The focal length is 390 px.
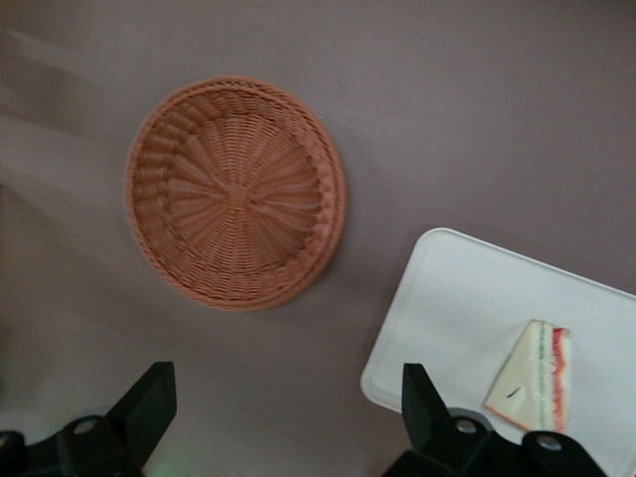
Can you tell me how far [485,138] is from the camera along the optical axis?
477mm

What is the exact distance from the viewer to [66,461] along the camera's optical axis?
9.0 cm

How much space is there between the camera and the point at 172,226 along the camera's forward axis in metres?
0.542

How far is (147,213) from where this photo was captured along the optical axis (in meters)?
0.522

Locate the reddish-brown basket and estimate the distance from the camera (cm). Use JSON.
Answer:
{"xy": [236, 194], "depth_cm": 52.3}

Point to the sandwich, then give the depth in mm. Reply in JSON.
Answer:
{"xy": [536, 378], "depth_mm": 510}

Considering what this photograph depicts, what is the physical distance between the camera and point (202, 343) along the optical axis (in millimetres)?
583

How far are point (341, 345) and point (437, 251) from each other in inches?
7.39

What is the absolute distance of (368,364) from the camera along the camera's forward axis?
0.544 meters

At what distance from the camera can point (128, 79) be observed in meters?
0.537

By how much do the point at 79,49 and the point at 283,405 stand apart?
59.3cm

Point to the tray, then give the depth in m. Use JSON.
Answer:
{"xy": [467, 299], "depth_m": 0.509}

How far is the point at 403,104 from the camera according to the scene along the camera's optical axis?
1.592 ft

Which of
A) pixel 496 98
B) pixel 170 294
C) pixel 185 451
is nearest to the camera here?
pixel 496 98

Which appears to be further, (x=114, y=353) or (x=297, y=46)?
(x=114, y=353)

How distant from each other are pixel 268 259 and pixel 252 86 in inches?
8.69

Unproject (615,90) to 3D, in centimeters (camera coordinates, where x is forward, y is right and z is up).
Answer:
(44.7, 34.4, 17.8)

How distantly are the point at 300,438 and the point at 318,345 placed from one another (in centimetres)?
15.5

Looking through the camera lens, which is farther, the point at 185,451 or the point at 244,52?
the point at 185,451

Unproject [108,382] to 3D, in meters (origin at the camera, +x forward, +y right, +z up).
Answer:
(0.621, -0.344, -0.224)
